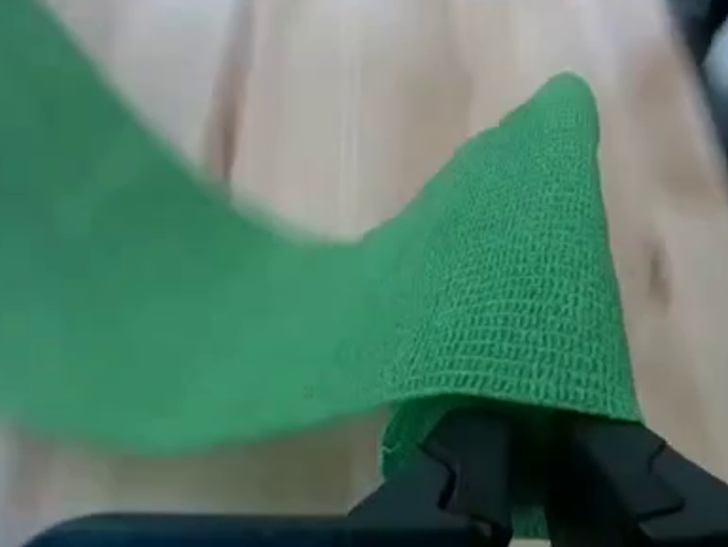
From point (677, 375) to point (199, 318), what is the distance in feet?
0.590

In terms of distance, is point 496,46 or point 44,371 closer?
point 44,371

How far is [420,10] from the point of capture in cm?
29.6

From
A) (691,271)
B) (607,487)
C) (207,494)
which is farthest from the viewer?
(691,271)

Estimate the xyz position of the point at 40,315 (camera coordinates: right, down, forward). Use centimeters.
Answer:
(-9.0, 1.2, 18.7)

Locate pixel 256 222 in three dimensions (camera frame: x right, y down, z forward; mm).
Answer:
(-36, -17, 219)

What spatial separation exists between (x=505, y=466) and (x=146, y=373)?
0.462 ft

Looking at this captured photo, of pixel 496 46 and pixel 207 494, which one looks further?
pixel 496 46

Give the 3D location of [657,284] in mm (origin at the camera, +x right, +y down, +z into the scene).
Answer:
(126, 5, 249)

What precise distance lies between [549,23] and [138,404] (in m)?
0.271

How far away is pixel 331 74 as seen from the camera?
26.2cm

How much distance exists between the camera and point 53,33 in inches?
9.23

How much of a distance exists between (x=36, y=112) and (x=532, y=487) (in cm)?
20.1

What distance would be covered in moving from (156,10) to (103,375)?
0.150 m

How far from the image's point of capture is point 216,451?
179 mm

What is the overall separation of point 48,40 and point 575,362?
0.222 m

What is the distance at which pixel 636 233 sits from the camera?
0.261 metres

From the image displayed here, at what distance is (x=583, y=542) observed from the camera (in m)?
0.069

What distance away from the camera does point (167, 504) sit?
0.560ft

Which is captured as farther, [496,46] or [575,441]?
[496,46]

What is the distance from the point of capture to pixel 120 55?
0.790 feet

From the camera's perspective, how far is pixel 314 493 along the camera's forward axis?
0.179m

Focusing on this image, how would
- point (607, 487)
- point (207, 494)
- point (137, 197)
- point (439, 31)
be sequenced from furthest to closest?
1. point (439, 31)
2. point (137, 197)
3. point (207, 494)
4. point (607, 487)
